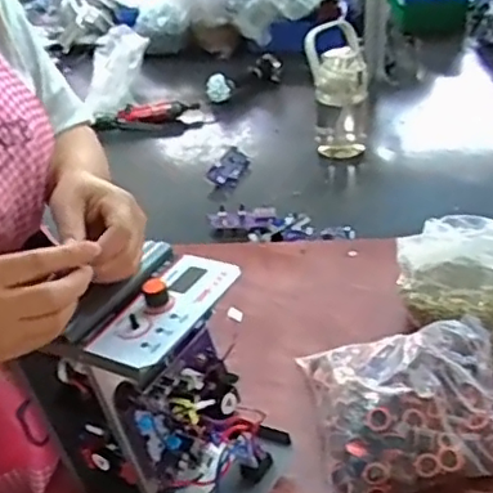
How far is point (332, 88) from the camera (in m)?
1.32
